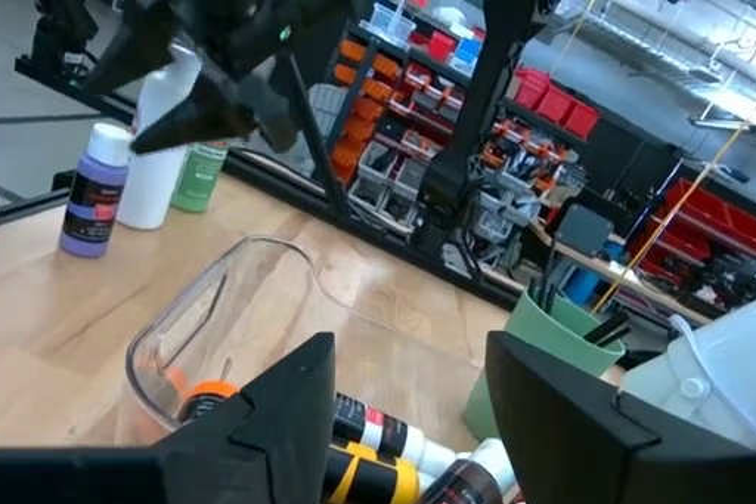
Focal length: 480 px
How far is the green bottle at (200, 172) from the end effector fingertips? Round it.
=> roughly 45 cm
Is the purple bottle at (92, 189) left or right of the gripper, and by how much? Round it.
=> left by 21 cm
How far does the white jar at (148, 192) sit to either side of the jaws? Round it.
=> left by 20 cm
how far is the purple bottle at (92, 189) in front of gripper along the direction its pointing
Round it.
=> roughly 25 cm
